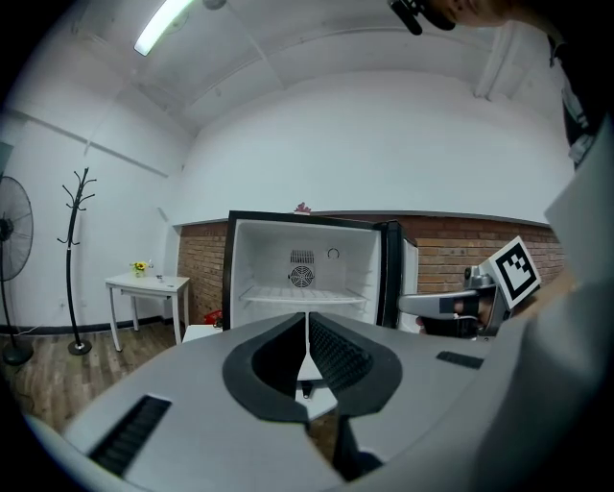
closest between the shelf at pixel (301,298) and the spot at pixel (365,201)	the shelf at pixel (301,298)
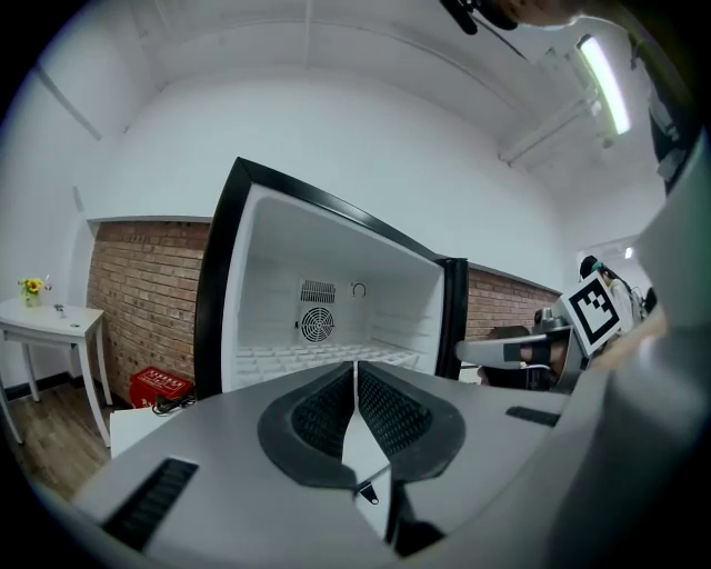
closest between the spot at pixel (271,359) and the round fan grille at pixel (319,323)	the spot at pixel (271,359)
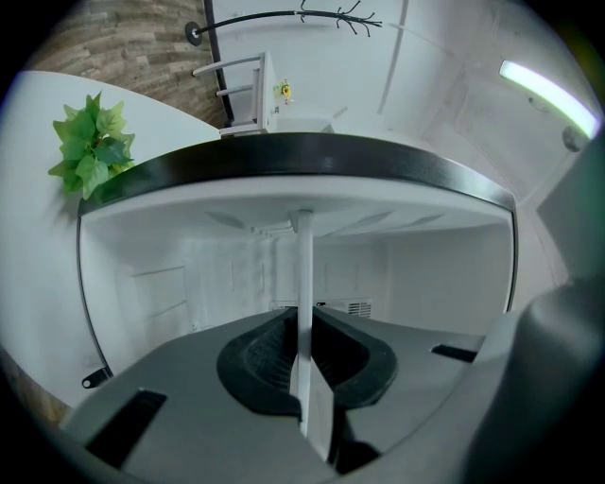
closest between the spot at pixel (193,134) and the spot at pixel (181,257)	the spot at pixel (181,257)
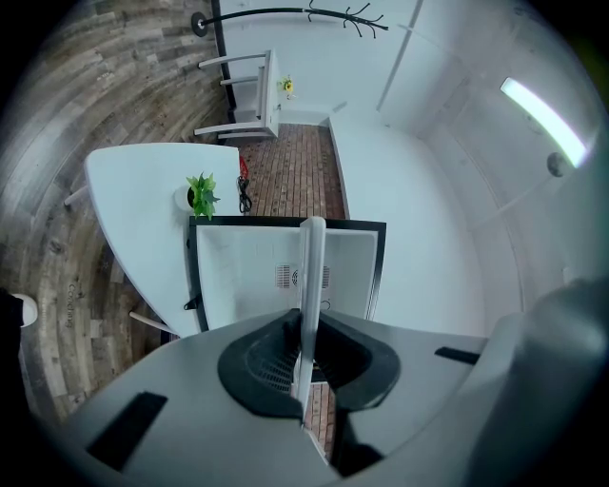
closest between the fridge at pixel (238,277) and the spot at pixel (195,162)	the spot at pixel (195,162)
